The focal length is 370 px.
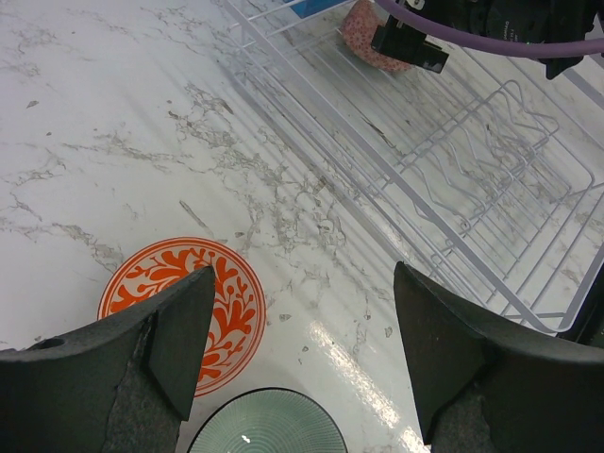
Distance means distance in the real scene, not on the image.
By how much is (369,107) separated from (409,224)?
0.165 meters

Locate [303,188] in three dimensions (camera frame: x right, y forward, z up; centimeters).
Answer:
(-0.4, 39.9, 4.2)

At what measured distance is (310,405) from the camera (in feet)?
0.851

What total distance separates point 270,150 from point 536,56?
0.832 ft

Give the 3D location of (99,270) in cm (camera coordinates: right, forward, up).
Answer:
(-17.7, 31.3, -3.6)

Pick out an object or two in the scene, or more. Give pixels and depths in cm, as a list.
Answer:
- orange-patterned bowl [156,278]: 29.5 cm
- marble worktop [113,123]: 37.0 cm
- pale green bowl [268,427]: 27.3 cm

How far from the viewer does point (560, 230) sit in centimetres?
46.8

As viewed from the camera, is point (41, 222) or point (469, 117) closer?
point (41, 222)

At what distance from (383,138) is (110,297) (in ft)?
1.132

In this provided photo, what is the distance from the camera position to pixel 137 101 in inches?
15.21

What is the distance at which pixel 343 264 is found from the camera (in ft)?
1.233

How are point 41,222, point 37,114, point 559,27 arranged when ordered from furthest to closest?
point 37,114, point 41,222, point 559,27

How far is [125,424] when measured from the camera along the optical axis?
7.6cm

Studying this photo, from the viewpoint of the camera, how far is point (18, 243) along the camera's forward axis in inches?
11.99

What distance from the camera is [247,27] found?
0.442 m

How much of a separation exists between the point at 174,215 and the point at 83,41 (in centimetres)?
23.0

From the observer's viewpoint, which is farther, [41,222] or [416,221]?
[416,221]

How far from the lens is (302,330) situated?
0.339 metres
